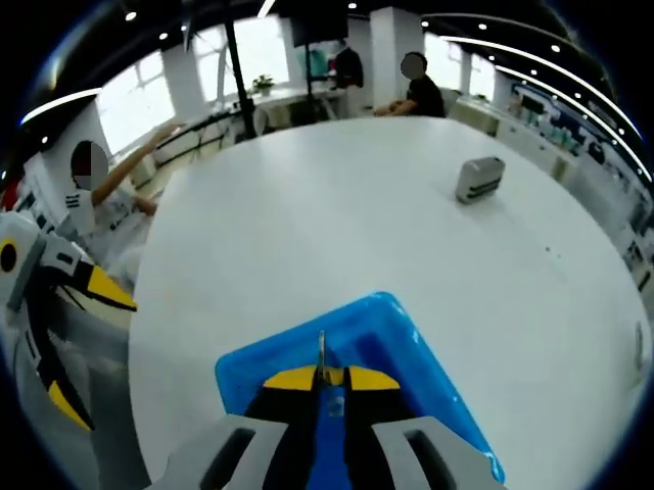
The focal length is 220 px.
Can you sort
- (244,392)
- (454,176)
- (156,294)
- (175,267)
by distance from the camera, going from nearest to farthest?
(244,392) < (156,294) < (175,267) < (454,176)

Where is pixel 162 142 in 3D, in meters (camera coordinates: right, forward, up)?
(-0.499, 0.431, 0.358)

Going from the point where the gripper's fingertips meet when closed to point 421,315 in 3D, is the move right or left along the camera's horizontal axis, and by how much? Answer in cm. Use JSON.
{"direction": "right", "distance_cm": 7.9}

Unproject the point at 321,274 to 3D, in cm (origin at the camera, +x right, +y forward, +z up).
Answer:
(-0.9, 21.7, -1.2)

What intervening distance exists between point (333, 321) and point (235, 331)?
104 millimetres

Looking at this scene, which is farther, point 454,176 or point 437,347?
point 454,176

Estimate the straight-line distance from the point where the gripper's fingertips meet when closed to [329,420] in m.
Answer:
0.054

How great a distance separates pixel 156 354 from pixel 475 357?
311 millimetres

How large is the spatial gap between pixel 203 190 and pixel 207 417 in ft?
1.269

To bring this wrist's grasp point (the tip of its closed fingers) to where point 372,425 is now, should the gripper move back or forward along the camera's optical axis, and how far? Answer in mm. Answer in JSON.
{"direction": "back", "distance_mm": 73}

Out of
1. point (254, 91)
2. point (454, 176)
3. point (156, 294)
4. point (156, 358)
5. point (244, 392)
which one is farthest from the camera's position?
point (254, 91)

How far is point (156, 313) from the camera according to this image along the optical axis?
0.620 ft

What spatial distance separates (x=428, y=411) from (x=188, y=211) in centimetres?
42.3

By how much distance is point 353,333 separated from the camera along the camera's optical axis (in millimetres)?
157

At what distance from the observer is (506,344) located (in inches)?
5.85

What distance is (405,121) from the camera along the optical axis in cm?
61.1

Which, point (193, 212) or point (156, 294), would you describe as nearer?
point (156, 294)

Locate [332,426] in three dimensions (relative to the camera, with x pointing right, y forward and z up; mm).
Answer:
(2, 124, -119)

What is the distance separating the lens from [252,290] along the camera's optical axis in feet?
0.682

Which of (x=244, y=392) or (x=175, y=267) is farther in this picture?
(x=175, y=267)

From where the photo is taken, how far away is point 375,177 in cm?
33.9

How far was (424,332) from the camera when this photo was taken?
0.561ft

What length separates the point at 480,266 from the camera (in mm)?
210

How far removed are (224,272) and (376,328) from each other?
0.567ft

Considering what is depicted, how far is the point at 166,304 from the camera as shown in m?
0.197

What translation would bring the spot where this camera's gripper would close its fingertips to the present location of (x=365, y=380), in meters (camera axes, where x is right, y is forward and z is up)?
(0.012, -0.039, 0.009)

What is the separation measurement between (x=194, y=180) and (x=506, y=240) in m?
0.607
